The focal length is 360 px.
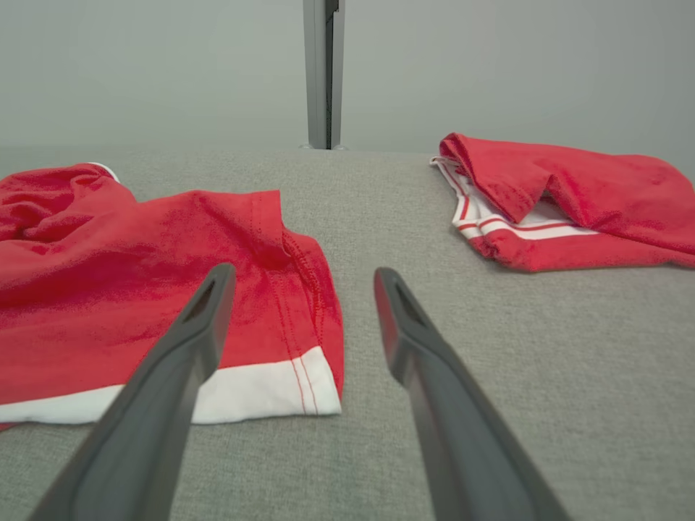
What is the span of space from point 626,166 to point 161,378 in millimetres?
392

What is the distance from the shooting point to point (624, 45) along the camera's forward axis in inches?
21.90

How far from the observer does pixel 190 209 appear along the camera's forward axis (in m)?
0.198

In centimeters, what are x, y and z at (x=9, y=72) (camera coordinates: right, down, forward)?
(-71.3, -40.0, 64.9)

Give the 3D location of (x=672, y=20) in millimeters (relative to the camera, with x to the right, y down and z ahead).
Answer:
(471, -348, 529)

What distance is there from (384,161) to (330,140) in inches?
13.83

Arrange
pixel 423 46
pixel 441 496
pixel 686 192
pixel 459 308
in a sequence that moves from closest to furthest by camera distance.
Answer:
pixel 441 496 → pixel 459 308 → pixel 686 192 → pixel 423 46

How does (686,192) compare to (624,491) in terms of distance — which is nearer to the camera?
(624,491)

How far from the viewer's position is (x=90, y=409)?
0.153 m

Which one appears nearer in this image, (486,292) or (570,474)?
(570,474)

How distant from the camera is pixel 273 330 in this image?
0.636 feet

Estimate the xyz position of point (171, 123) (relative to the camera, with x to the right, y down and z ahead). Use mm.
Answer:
(-363, -286, 695)

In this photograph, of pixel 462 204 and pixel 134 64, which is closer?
pixel 462 204

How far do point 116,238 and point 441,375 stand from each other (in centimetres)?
18.4

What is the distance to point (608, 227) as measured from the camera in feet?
0.897

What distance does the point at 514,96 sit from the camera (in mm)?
618

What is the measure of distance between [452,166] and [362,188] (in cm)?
9.7

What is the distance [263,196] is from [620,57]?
0.649 metres

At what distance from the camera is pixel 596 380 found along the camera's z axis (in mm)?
192

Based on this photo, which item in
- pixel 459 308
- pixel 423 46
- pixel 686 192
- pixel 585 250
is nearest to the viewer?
pixel 459 308

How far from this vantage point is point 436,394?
73 millimetres

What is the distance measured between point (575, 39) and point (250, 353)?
66.7 cm

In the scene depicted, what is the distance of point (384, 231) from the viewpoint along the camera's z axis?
10.81 inches
